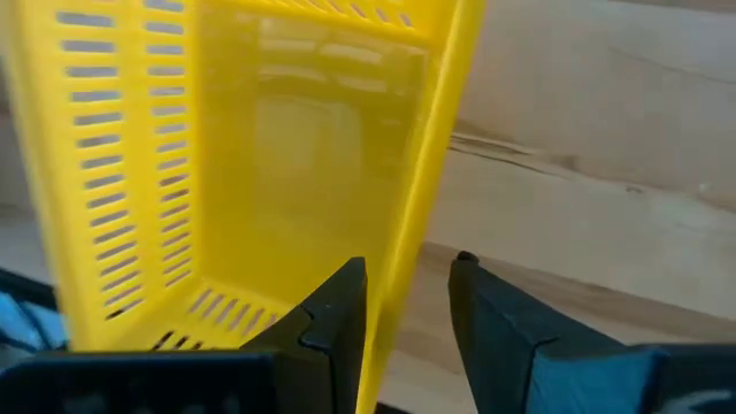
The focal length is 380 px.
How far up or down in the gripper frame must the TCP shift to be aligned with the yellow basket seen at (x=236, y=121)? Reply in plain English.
Seen from the wrist camera, the yellow basket sits off the gripper axis vertically, at 3.6 centimetres up.
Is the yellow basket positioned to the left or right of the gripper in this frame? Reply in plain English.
Compared with the jaws, the yellow basket is off to the left.
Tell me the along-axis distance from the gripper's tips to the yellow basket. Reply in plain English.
Only counting the approach direction, the yellow basket is forward of the fingertip plane by 5.6 centimetres.
